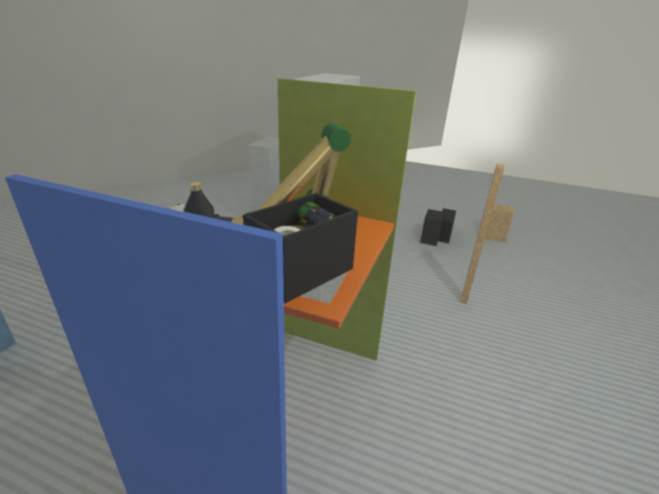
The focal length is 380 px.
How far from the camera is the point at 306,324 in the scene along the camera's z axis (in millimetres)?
2119

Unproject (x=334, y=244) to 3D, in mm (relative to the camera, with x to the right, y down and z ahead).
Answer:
(14, -6, 1185)

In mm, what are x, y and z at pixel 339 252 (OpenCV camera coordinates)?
(33, 17, 1222)

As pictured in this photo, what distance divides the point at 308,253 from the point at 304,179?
1.163 feet

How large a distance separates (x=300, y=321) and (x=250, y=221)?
3.674 feet

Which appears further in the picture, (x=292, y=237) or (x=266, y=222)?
(x=266, y=222)

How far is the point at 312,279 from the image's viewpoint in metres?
1.176

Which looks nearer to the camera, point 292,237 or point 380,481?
point 292,237

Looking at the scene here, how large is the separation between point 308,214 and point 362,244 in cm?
33.7

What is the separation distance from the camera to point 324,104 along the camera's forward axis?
1.530 m

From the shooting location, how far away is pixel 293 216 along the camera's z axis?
127.9 cm

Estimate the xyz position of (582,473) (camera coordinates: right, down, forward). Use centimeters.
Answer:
(104.4, 93.2, 156.2)

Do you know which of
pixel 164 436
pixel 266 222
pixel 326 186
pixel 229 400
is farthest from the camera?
pixel 326 186

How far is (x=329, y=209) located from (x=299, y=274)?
11.04 inches

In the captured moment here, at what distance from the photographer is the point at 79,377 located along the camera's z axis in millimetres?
1868

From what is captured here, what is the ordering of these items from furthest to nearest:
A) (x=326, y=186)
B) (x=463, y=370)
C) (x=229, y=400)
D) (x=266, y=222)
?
(x=463, y=370)
(x=326, y=186)
(x=266, y=222)
(x=229, y=400)

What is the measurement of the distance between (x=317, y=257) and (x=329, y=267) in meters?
0.083

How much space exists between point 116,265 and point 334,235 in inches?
24.69

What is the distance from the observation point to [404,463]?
1564mm

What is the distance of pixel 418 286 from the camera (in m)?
2.695

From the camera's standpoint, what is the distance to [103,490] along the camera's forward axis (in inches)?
55.95

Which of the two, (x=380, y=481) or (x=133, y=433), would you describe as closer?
(x=133, y=433)

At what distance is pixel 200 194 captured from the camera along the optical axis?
3.611 feet
